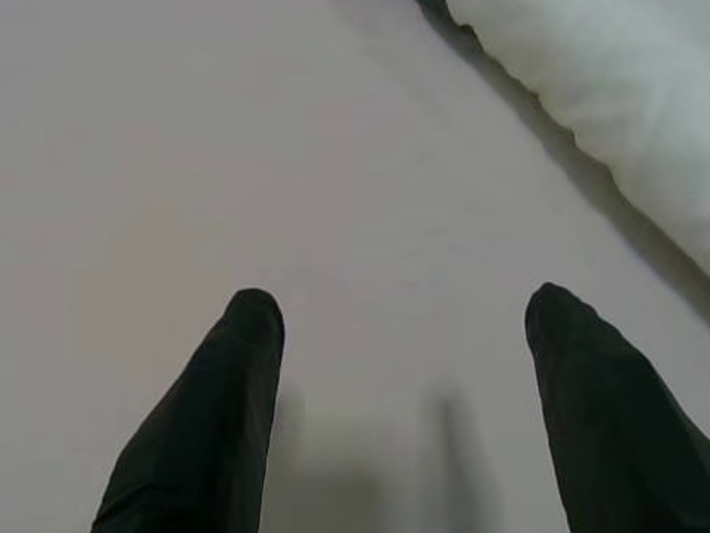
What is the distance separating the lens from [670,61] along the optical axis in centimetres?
20.9

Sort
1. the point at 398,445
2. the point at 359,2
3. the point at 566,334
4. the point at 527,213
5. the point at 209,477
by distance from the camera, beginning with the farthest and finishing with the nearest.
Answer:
the point at 359,2, the point at 527,213, the point at 398,445, the point at 566,334, the point at 209,477

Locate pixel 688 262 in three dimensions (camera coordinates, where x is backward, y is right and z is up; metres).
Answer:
(-0.218, 0.121, 0.001)

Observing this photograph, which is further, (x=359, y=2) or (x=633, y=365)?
(x=359, y=2)

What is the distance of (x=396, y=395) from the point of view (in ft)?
0.669

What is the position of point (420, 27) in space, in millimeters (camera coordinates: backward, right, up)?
(-293, 32, 118)

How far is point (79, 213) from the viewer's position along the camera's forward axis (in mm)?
248

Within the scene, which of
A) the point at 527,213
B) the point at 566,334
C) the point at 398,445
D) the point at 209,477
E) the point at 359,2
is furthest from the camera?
the point at 359,2

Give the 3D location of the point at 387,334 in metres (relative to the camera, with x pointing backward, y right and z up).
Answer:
(-0.215, 0.012, -0.024)

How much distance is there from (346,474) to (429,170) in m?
0.124

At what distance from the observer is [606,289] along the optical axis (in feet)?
0.712

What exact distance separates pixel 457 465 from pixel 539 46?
0.527 feet

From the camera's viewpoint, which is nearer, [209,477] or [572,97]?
[209,477]

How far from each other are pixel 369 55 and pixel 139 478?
254 millimetres

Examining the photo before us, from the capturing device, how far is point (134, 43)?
301mm

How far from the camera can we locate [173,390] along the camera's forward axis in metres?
0.075

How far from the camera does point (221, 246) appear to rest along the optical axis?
23.6cm

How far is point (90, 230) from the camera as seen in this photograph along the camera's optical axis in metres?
0.244

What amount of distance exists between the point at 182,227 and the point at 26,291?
0.206ft

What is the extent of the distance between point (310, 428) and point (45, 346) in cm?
10.2

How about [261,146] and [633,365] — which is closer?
[633,365]

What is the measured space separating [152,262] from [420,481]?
0.128m

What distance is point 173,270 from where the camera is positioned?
0.762 ft
